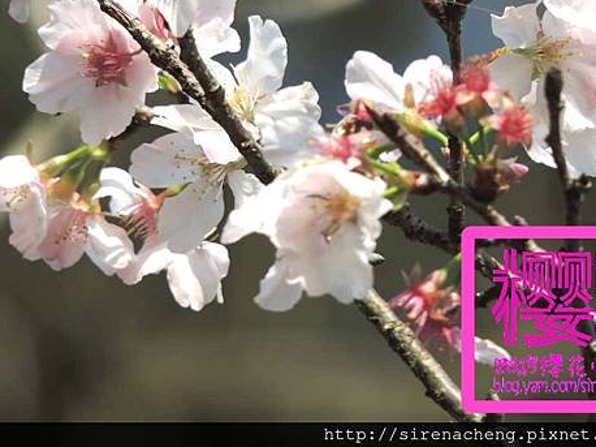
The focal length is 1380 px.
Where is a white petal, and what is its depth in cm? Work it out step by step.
Location: (289, 124)
Edges: (279, 164), (303, 82)
Size in pixels = √((303 − 279)² + (164 − 82)²) = 85 px
True size ≈ 2.0 cm
Depth = focal length × true size / size in pixels = 1380 × 2.0 / 85 = 32.5 cm
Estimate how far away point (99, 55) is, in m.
0.378
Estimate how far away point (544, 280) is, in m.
0.352
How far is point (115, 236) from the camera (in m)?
0.398
